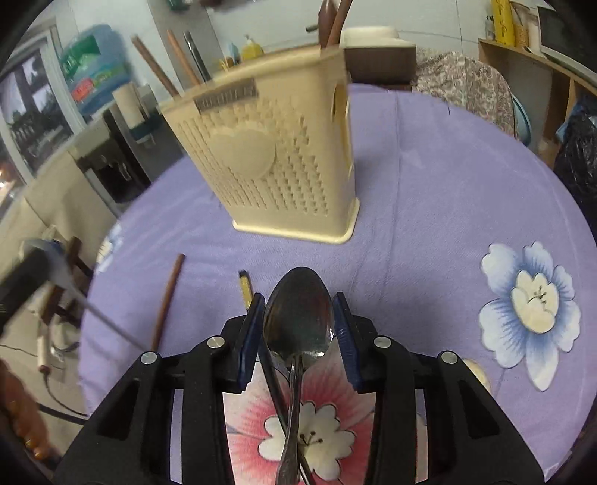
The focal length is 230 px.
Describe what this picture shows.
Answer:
A black gripper is around a metal spoon over a purple flowered tablecloth, with a cream plastic basket of utensils standing further back on the table.
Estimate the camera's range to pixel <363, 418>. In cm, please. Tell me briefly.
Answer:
The depth is 11.2 cm.
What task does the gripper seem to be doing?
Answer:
It seems to be picking up or handling a metal spoon, perhaps to put it away with other utensils.
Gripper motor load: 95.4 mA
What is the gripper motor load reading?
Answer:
95.4 mA
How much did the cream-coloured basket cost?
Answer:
The photo doesn't show what the basket cost, so I can't tell.
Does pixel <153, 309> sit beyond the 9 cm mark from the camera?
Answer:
yes
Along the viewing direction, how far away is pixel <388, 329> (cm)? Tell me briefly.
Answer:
Around 14.8 cm.
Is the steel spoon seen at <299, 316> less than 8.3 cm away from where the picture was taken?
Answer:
no
